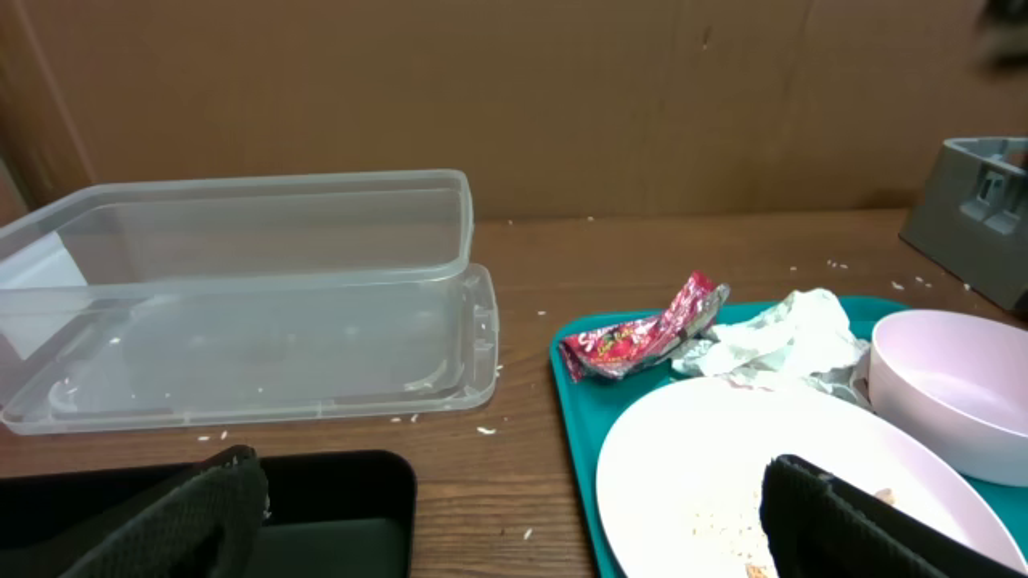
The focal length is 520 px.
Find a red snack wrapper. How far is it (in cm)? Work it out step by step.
Position in the image: (607, 352)
Edge pixels: (570, 372), (729, 290)
Size in pixels = sqrt((729 - 570)**2 + (372 - 290)**2) = 179 px
Real size ~ 13.4 cm
Depth = focal length * real size / size in pixels = 520 * 13.4 / 179 = 38.9 cm
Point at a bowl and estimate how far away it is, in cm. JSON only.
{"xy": [948, 374], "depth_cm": 34.9}
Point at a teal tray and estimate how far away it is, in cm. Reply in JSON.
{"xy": [595, 398], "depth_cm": 34.8}
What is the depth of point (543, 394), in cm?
35.8
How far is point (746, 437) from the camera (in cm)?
30.7
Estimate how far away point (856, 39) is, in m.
0.536
